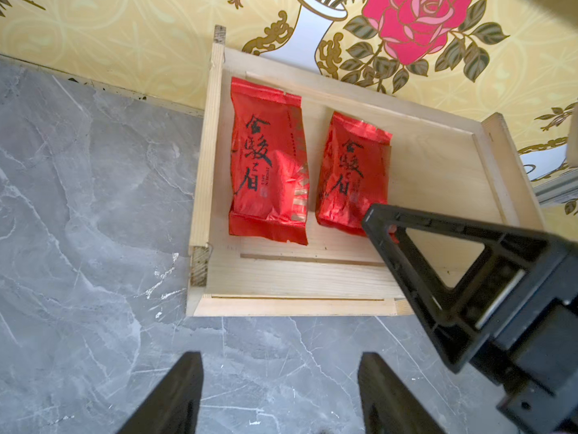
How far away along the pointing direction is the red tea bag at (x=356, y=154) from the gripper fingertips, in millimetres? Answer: 132 mm.
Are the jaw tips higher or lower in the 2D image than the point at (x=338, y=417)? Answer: In the 2D image, the jaw tips appear higher than the point at (x=338, y=417).
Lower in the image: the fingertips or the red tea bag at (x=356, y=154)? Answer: The fingertips are lower in the image.
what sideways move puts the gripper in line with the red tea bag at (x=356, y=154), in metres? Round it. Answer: About 0.06 m to the right.
